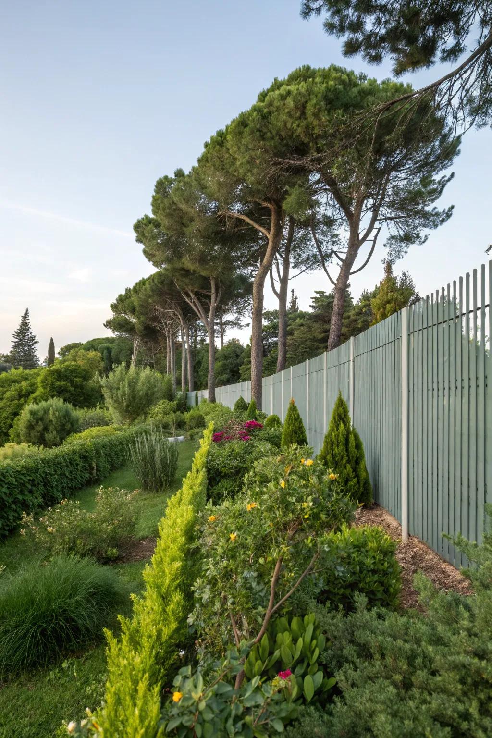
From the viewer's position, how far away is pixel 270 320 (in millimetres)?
44156

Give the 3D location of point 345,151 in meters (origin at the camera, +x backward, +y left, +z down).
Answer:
(-6.39, -1.47, -3.24)

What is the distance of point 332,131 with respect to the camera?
6.32m

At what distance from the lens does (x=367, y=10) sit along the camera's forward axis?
212 inches

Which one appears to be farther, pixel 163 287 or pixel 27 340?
pixel 27 340

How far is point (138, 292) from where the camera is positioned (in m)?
35.0

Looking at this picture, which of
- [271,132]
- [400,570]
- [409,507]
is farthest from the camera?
[271,132]

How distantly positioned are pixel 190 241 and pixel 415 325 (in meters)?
16.4

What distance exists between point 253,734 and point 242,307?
30.1 m

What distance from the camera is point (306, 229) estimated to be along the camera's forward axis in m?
17.2

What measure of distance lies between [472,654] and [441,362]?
2.40 meters

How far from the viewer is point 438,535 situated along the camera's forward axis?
3.61m

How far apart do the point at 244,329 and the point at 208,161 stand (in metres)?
30.6

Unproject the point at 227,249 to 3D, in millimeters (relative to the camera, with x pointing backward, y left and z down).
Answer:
(-18328, 768, -5091)

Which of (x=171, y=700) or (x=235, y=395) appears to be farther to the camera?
(x=235, y=395)

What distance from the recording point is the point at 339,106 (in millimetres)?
10930

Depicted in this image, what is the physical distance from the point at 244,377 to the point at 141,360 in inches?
861

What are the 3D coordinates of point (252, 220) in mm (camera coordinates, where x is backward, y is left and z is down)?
(-15836, -257, -5461)

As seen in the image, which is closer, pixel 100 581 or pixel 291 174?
pixel 100 581

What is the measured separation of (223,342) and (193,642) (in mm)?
48007

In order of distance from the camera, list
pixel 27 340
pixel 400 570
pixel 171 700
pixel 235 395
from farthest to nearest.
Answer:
pixel 27 340 → pixel 235 395 → pixel 400 570 → pixel 171 700

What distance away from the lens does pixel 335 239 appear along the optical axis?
1639 cm

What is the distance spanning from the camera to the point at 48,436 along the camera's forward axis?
50.8ft
